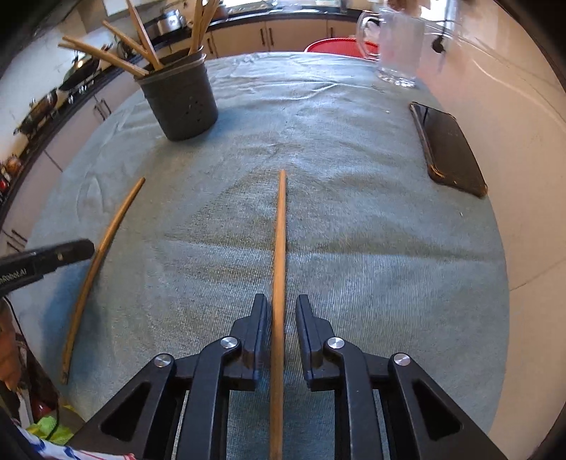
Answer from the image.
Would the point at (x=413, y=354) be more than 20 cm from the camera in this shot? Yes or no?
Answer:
no
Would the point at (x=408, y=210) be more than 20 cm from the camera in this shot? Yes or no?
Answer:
no
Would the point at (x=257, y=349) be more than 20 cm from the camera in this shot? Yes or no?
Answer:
no
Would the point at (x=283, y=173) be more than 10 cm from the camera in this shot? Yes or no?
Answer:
yes
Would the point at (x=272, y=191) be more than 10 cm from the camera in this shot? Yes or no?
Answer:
yes
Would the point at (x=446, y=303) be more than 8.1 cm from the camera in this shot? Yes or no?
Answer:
yes
